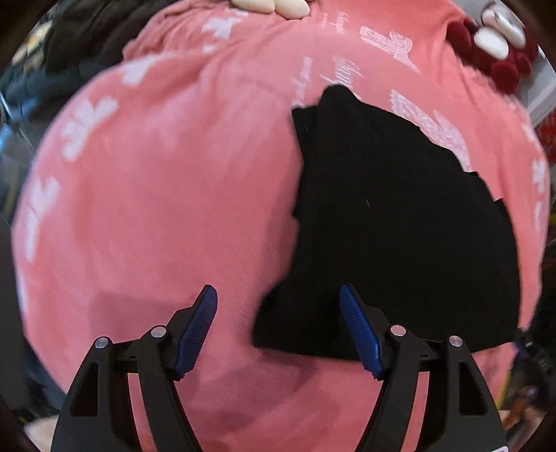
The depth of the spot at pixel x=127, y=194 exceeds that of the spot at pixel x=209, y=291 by 5.9 centimeters.
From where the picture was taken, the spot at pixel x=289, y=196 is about 17.0 centimeters away.
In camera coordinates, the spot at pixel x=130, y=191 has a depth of 17.0 centimeters.
